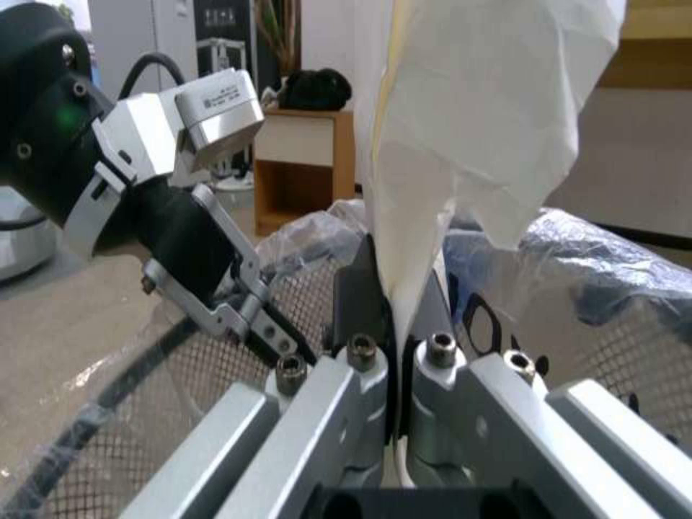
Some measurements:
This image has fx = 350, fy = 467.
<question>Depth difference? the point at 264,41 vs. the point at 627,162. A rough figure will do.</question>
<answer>approx. 2ft</answer>
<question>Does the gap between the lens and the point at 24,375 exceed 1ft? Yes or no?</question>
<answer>yes</answer>
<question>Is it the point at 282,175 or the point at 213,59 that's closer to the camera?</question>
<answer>the point at 282,175</answer>
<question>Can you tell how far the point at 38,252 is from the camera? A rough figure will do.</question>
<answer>approx. 4ft</answer>
